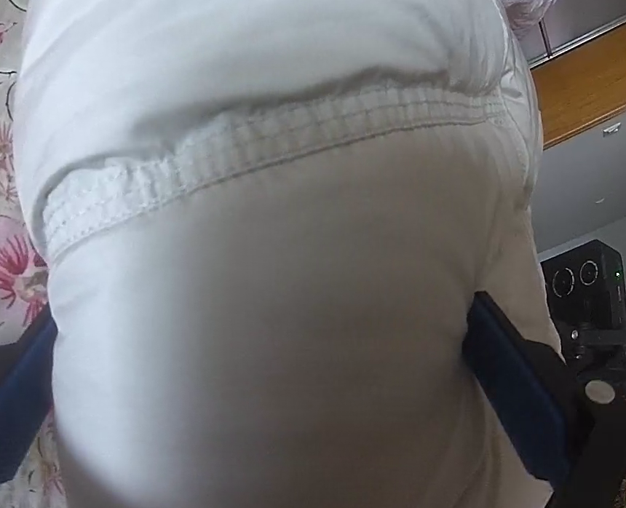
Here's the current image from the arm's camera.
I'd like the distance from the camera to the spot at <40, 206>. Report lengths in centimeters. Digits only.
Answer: 8
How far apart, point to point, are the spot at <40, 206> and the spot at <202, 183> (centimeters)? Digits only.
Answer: 4
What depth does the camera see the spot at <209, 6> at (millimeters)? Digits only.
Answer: 73
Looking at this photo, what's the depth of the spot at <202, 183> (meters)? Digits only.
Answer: 0.08
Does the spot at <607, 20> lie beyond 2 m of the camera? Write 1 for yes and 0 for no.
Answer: 0
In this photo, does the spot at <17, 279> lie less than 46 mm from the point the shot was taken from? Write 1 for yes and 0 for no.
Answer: 0
